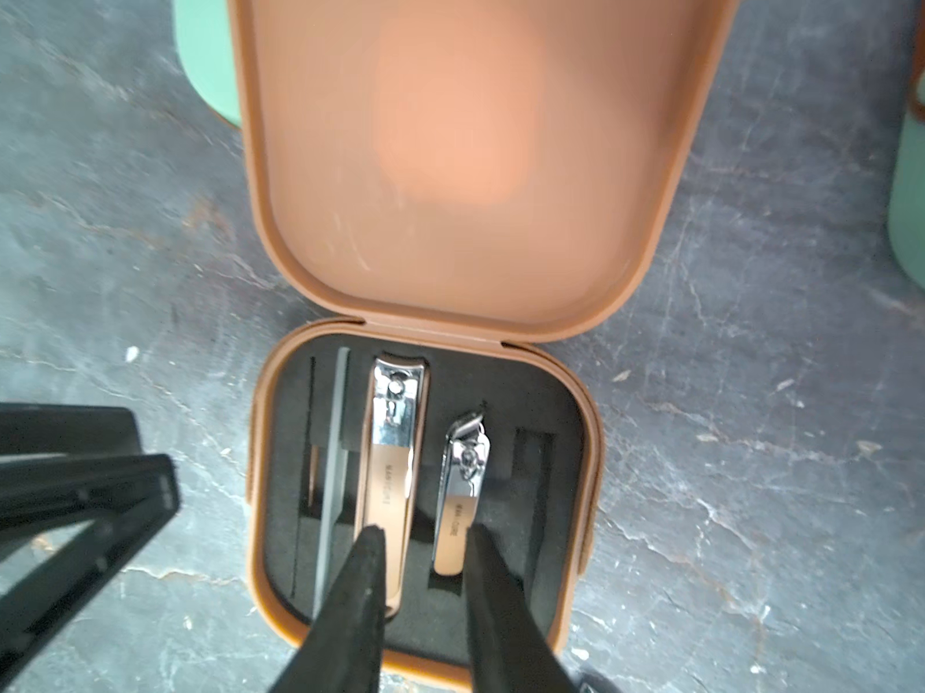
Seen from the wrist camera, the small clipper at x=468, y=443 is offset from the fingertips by 0.5 in right.
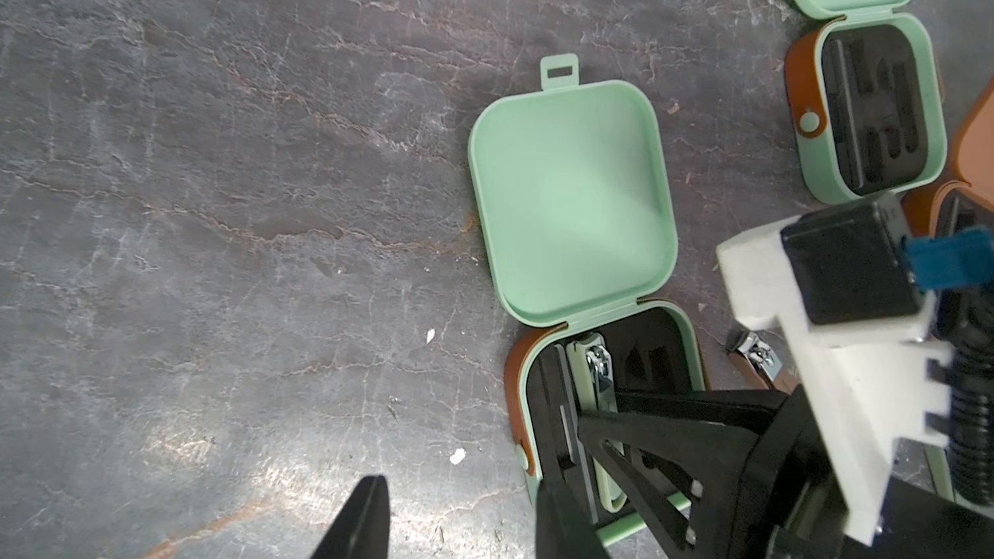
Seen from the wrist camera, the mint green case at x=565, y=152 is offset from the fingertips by 2.2 in right.
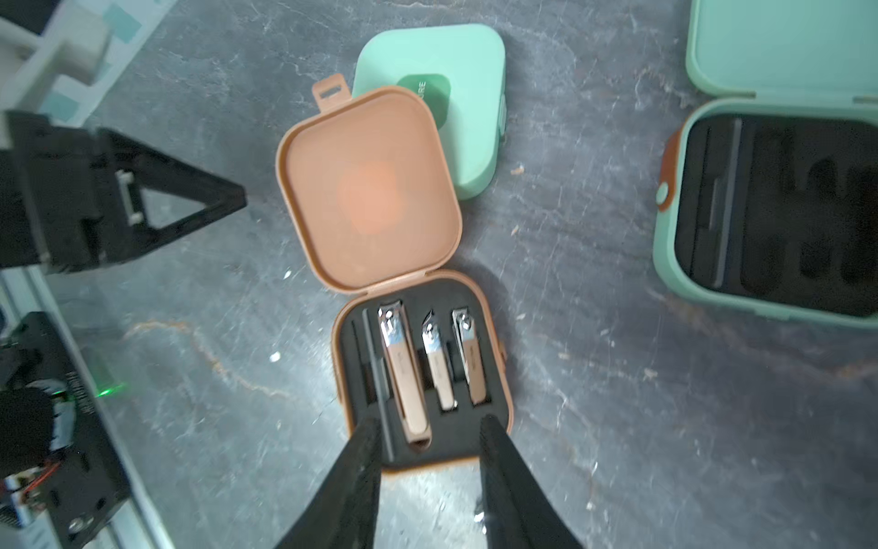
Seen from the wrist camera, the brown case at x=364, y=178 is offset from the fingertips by 1.8 in left.
